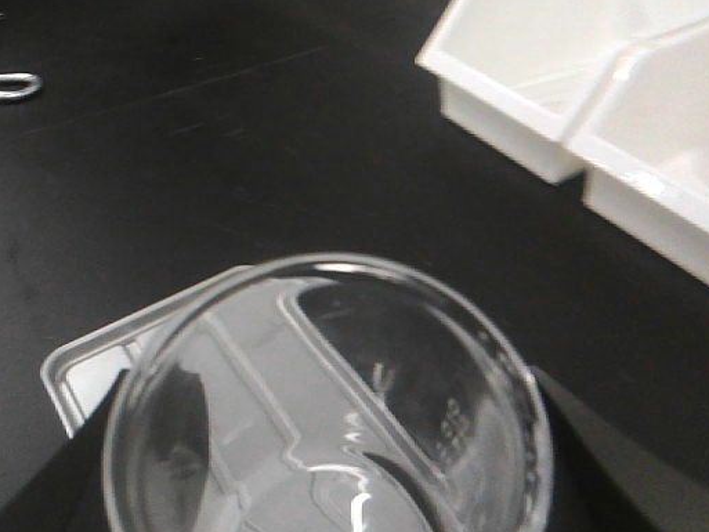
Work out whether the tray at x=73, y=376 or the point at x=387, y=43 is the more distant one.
My answer is the point at x=387, y=43.
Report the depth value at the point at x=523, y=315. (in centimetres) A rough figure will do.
43 centimetres, roughly.
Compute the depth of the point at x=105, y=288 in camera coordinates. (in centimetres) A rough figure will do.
Roughly 44 centimetres from the viewpoint.
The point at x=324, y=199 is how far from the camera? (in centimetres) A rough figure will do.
That's 52 centimetres.
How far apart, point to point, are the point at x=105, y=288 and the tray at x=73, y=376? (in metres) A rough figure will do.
roughly 0.07 metres
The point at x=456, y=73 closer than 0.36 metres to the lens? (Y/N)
N.
